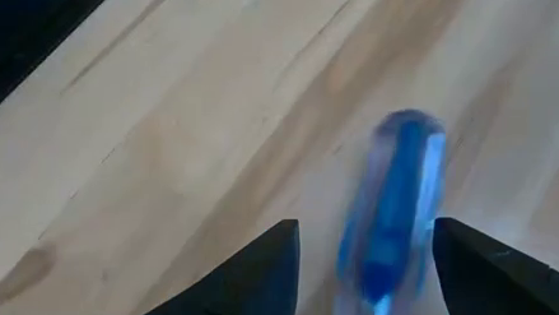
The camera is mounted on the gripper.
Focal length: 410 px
What is the depth gap between the gripper fingertips and the blue-handled screwdriver at <390, 208>, along the approach direction only?
(A) 1.1 cm
(B) 2.2 cm
(C) 4.3 cm
(B)

